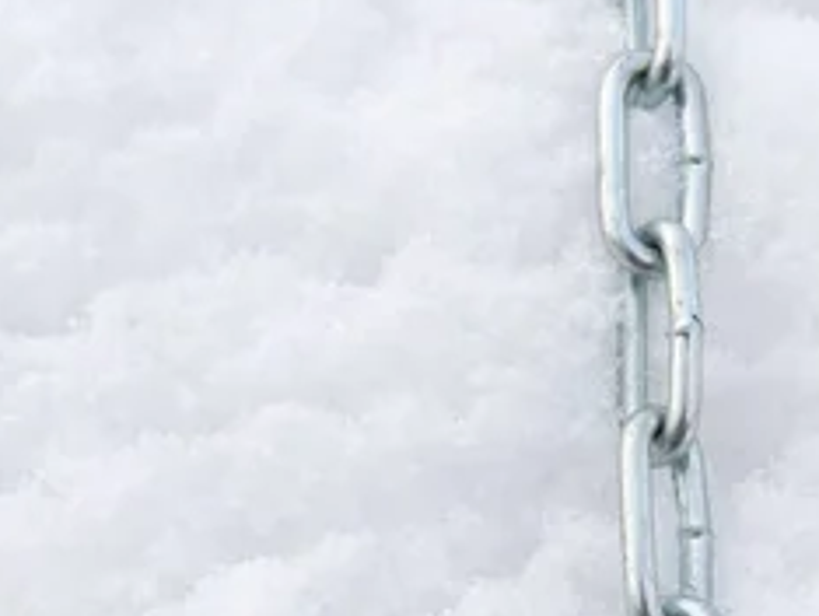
A ruler laid along the galvanized steel link seen at (621, 162) would read about 0.033 m.
From the image, the width of the galvanized steel link seen at (621, 162) is estimated at 0.016 m.
